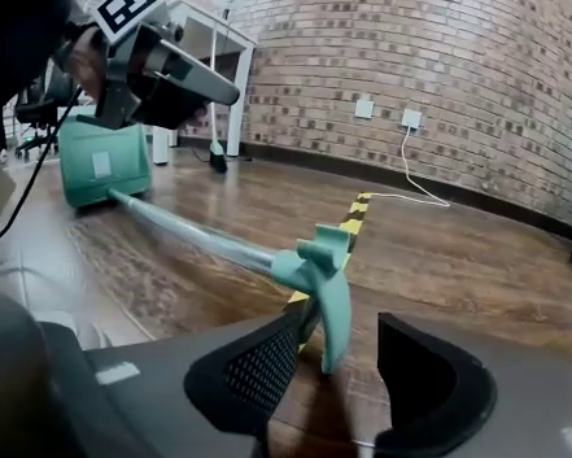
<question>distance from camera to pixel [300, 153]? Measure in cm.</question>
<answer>111.2 cm</answer>
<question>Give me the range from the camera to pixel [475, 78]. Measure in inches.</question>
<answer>20.0 in</answer>
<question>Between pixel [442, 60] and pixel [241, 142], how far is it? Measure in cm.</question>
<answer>129.8 cm</answer>
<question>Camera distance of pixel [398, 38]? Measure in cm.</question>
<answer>62.4 cm</answer>
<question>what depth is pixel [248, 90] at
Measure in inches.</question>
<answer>44.4 in</answer>
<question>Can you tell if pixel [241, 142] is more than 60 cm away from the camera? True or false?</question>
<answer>true</answer>
